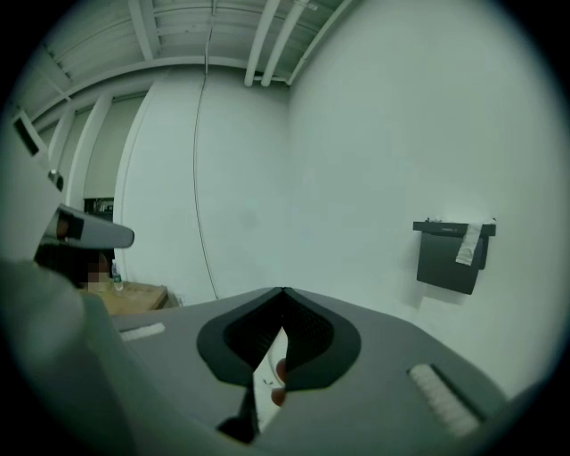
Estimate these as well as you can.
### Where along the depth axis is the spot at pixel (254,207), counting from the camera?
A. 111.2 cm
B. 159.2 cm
A

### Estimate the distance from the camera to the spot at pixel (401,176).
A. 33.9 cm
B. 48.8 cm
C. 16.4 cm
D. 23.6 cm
A

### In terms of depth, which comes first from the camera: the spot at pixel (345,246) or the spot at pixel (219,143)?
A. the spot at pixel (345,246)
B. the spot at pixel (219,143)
A

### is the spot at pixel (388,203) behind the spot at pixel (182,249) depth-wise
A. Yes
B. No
B

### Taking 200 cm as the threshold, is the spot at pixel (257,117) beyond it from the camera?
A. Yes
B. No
B

